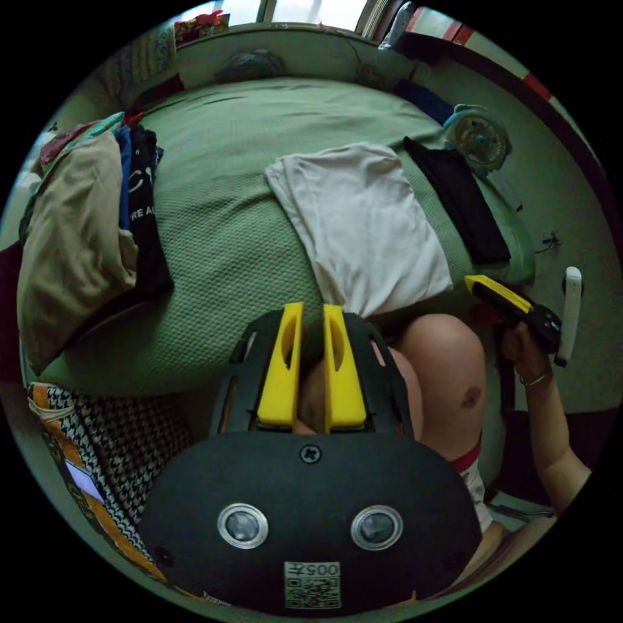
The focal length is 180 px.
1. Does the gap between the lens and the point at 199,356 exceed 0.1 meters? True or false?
True
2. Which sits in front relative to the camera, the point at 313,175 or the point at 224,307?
The point at 224,307
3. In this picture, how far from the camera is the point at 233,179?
0.292 meters
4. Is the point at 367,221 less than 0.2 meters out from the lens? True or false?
False
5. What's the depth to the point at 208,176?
0.281 meters
